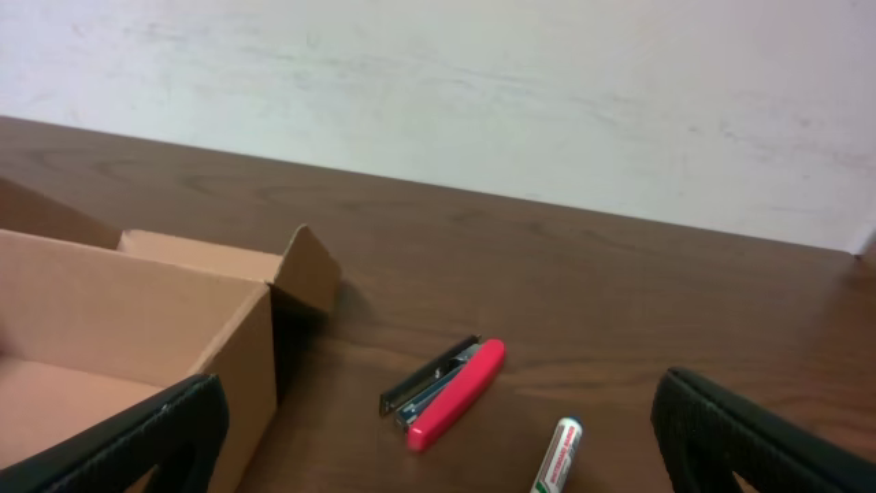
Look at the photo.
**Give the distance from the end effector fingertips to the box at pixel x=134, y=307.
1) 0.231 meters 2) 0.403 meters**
1) 0.231 meters

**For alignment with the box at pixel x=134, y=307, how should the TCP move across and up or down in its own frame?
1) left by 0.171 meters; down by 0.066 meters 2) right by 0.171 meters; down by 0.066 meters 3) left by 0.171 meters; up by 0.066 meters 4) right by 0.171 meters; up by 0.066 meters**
1) left by 0.171 meters; down by 0.066 meters

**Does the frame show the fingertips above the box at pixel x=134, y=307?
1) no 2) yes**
1) no

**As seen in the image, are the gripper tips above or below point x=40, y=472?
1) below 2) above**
2) above

